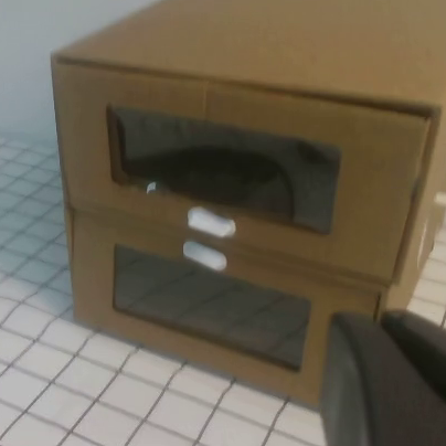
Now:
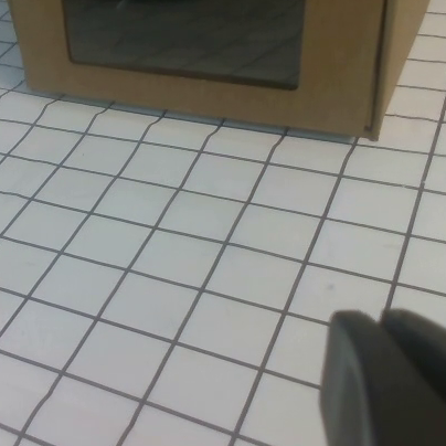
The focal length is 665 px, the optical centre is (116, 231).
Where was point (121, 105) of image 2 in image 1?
[151, 347]
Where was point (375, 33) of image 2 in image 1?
hidden
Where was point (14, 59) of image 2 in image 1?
[64, 285]
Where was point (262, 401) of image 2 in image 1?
out of view
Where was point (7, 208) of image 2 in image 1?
[49, 437]
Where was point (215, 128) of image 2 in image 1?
[229, 384]
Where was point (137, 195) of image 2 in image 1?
[159, 443]
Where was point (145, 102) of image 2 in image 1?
[171, 350]
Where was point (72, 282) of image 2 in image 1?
out of view
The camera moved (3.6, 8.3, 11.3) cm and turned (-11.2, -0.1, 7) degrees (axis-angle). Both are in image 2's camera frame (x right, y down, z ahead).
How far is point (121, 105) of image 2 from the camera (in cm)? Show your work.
Same point in image 1: (151, 347)
Lens distortion: small
With the camera's turn undone = (151, 347) rotated by (11.2, 0.1, -7) degrees = (157, 211)
Shift in y = 211 − 105 = 106 px
Pixels from centre = 211 − 231 = -20 px
Depth = (focal length × move down − pixels from centre × move ahead) / shift = (665 × 8.3 − (-20) × 11.3) / 106 = (5519.5 − (-226)) / 106 = 5745.5 / 106 = 54.2 cm
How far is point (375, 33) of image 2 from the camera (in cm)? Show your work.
Same point in image 1: hidden, so can't triangulate
Depth by eye ≈ 40.6 cm
